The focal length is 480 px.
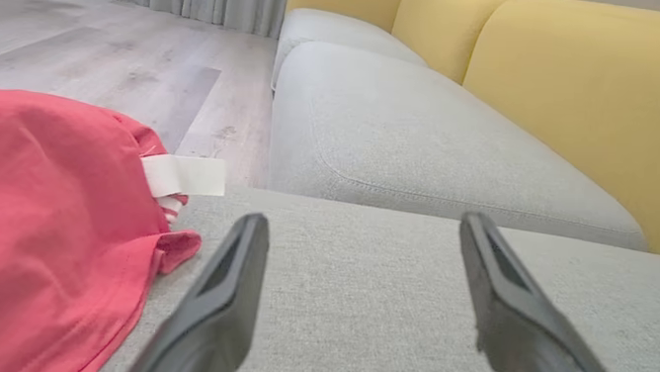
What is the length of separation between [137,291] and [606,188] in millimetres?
891

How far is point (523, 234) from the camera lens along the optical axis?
0.49 m

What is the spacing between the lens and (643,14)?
97.4 cm

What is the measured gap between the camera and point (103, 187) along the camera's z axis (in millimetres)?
271

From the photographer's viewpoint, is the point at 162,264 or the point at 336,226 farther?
the point at 336,226

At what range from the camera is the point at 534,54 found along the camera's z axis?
1251mm

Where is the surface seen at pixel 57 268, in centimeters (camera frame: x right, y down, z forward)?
(-12.5, 3.8, 22.9)

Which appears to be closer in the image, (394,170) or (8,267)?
(8,267)

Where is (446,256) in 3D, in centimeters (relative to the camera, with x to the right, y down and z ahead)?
(9.4, 5.7, 38.5)

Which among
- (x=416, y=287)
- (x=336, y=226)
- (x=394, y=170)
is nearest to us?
(x=416, y=287)

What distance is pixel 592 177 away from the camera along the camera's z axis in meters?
0.93

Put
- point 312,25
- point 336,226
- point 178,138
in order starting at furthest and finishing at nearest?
point 312,25 > point 178,138 > point 336,226

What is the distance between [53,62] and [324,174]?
1587 mm

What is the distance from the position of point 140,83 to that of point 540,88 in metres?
1.41

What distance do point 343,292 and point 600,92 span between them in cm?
89.6

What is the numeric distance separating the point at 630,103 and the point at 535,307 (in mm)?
981

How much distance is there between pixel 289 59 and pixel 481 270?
55.81 inches

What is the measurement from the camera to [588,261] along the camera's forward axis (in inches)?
17.60

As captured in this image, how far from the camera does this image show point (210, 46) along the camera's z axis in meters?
2.75

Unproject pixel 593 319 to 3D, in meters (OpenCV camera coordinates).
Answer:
(0.193, 0.098, 0.339)

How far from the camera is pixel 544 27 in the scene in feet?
4.08

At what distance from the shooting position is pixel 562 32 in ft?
3.80

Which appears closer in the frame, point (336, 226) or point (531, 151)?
point (336, 226)
